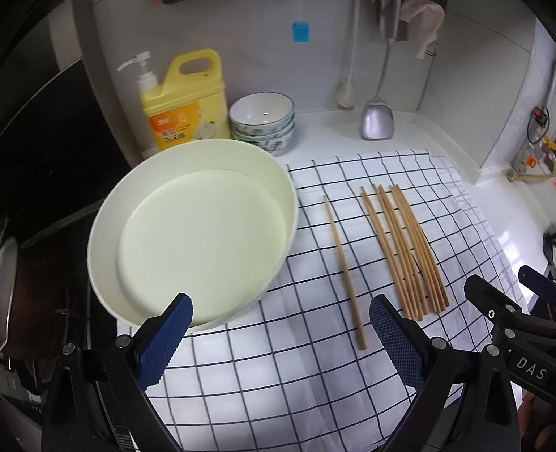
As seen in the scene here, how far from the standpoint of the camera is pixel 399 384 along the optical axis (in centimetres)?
18.8

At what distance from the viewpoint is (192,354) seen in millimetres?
220

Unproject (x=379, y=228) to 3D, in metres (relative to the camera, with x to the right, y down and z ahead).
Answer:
(0.154, 0.002, 0.315)

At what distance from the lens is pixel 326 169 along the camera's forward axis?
380mm

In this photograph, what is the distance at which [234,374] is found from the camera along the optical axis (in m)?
0.21

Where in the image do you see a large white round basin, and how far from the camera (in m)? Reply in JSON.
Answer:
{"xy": [281, 194], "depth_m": 0.298}

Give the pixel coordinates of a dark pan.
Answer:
(6, 279)

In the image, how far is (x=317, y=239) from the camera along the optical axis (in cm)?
31.0

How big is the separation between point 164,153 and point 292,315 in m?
0.31

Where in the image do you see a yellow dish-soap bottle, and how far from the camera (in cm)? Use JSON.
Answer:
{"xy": [184, 104], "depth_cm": 28.6}

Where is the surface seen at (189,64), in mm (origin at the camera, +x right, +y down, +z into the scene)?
(-152, -277, 284)

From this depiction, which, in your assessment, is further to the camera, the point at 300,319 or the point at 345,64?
the point at 345,64

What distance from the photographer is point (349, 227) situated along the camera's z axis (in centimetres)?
32.2

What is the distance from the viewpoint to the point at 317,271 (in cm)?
28.2

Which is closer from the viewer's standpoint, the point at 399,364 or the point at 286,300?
the point at 399,364

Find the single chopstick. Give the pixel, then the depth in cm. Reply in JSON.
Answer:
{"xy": [345, 270], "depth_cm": 28.2}

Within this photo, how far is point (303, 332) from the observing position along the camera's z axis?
23.7cm

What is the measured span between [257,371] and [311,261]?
0.513 feet

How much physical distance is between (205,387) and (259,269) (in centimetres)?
16.0

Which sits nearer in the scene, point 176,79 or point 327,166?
point 176,79

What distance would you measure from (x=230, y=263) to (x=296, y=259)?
0.283 ft
